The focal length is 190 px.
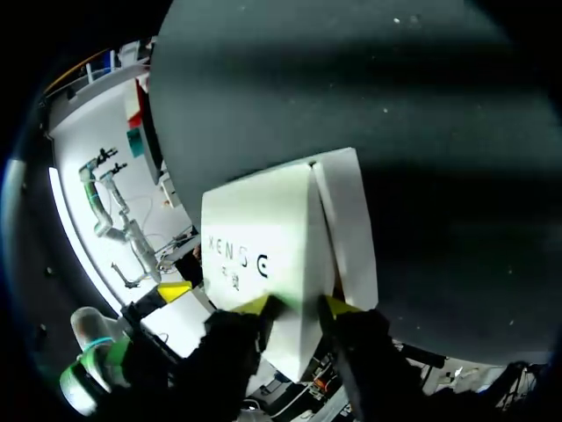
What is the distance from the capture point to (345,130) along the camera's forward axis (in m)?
0.099

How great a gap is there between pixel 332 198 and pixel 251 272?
8.1 centimetres

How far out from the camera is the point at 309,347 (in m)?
0.108

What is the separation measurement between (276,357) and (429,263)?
0.444 ft

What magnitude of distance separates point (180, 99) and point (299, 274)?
35.2cm

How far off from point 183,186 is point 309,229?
0.532m

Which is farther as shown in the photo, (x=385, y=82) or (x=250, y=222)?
(x=250, y=222)

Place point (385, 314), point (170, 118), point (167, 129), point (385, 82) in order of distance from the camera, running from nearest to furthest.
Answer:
point (385, 82), point (385, 314), point (170, 118), point (167, 129)

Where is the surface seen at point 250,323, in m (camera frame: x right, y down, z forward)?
(-0.018, 0.043, 0.070)

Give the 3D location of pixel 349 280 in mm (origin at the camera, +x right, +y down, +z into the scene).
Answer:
(36, 35, 110)

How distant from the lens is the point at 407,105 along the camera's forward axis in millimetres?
65

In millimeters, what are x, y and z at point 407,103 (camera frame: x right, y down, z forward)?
(58, -62, 65)

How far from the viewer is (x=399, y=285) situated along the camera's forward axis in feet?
0.423

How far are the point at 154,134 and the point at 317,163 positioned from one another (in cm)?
132.9

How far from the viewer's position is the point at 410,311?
0.432 feet

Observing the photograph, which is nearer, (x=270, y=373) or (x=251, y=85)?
(x=251, y=85)

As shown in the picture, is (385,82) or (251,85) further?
(251,85)

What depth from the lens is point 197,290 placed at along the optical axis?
2688 millimetres

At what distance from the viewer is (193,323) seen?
266.0 centimetres

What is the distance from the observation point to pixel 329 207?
0.095 meters

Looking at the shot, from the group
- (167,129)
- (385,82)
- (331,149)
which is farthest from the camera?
(167,129)

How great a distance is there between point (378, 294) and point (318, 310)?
0.261ft

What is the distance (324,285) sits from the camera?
0.352 ft
